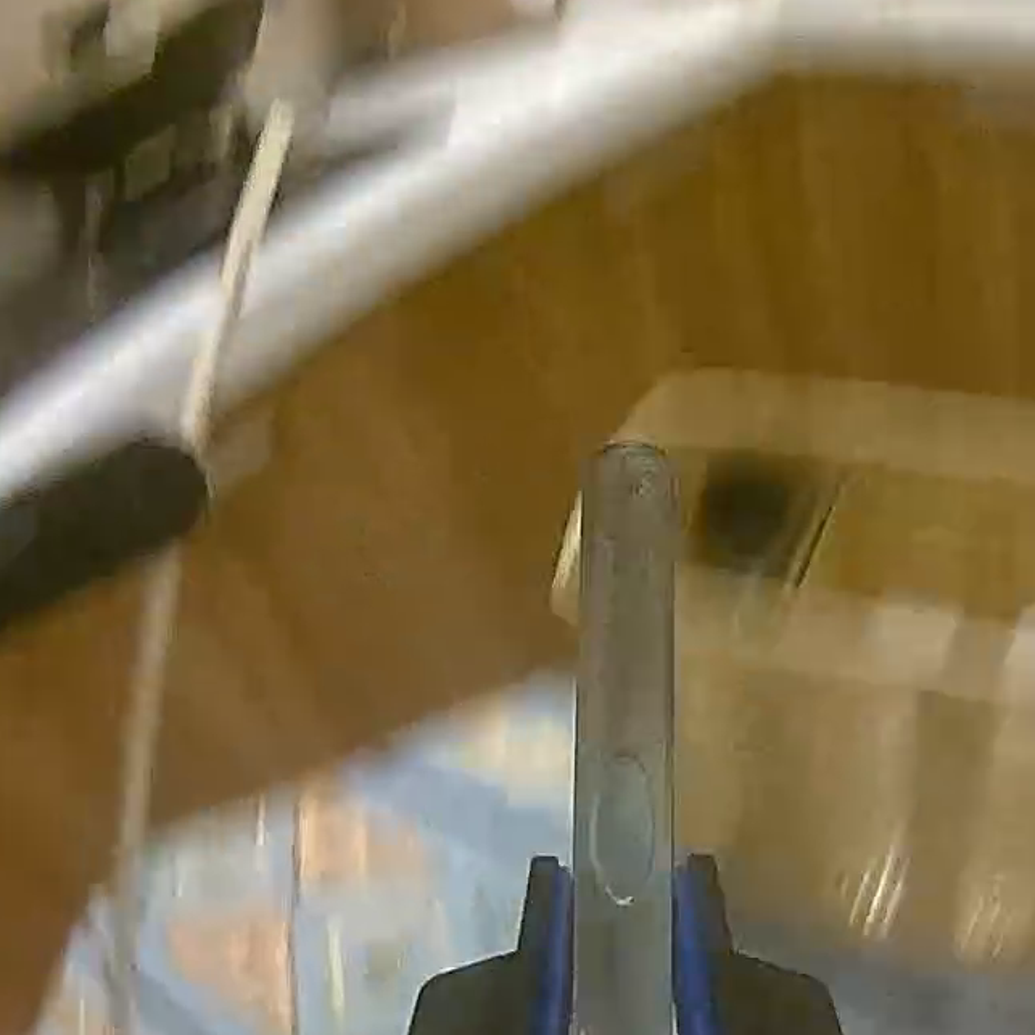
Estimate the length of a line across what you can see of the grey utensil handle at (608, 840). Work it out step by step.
Physical size ≈ 1.2 cm
Edges: (573, 840), (671, 841)
Size in pixels = √((671 − 573)² + (841 − 840)²) = 98 px
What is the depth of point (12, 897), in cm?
55.8
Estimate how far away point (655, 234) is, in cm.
84.6
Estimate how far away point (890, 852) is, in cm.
25.9
